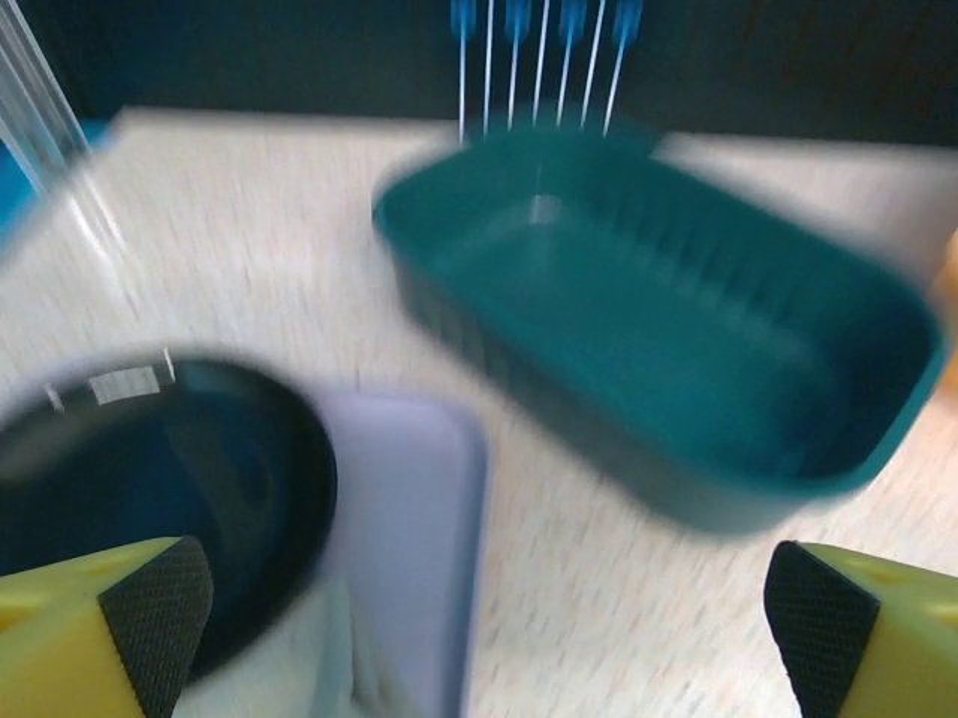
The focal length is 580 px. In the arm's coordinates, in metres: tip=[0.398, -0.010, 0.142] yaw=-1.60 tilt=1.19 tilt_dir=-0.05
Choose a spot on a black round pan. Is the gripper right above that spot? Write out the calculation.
Black round pan: at (163, 494)
Where the gripper would land: below the image
Error right in the image ≈ -0.126 m
Error up in the image ≈ 0.076 m
Image right, in the arm's axes = (cos(yaw), sin(yaw)) = (cos(-1.60), sin(-1.60)) = (-0.029, -1.000)
Image up, in the arm's axes = (-sin(yaw), cos(yaw)) = (1.000, -0.029)
Move = error right × image right + error up × image up = -0.126 × (-0.029, -1.000) + 0.076 × (1.000, -0.029) = (0.080, 0.124) m
Target = tip + move = (0.398, -0.010) + (0.080, 0.124) = (0.478, 0.114) m
Length of the move = √(0.080² + 0.124²) = 0.148 m
Lined up (within 0.02 m)? 0.148 ≥ 0.02, so no
